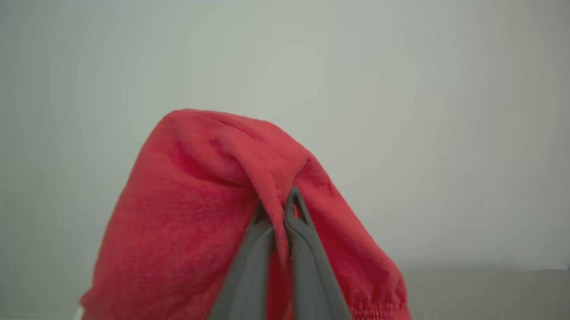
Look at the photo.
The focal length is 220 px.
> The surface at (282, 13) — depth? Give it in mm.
390 mm
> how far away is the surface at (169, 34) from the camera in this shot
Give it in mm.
375 mm
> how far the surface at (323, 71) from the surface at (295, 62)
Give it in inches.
2.3 in
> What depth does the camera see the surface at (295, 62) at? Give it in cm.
41.6 cm
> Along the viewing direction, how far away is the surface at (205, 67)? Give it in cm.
39.7 cm
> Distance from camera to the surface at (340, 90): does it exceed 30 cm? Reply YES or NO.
YES
